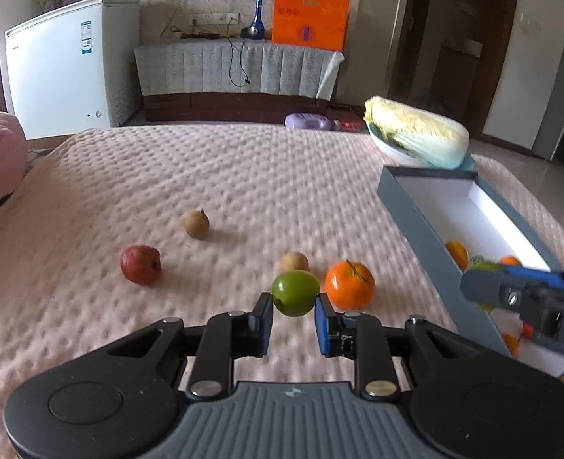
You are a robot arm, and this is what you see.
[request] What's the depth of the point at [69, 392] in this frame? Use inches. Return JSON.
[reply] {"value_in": 1.9}
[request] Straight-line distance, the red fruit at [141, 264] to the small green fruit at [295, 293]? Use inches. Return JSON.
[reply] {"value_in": 5.4}
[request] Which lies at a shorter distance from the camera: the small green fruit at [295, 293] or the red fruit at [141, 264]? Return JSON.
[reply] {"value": "small green fruit"}
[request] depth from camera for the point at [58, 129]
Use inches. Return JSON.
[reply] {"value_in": 55.3}
